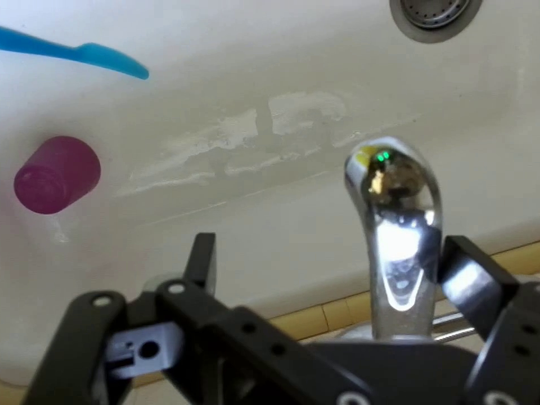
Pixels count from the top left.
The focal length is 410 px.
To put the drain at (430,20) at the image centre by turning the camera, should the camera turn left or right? right
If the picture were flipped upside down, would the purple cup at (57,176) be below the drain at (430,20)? no
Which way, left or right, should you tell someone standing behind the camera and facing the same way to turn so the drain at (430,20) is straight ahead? right
